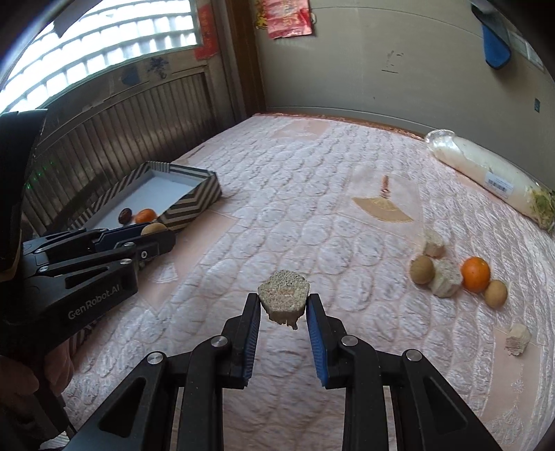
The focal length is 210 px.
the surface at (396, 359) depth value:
0.067 m.
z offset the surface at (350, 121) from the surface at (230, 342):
0.374 m.
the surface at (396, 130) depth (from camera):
0.408 m.
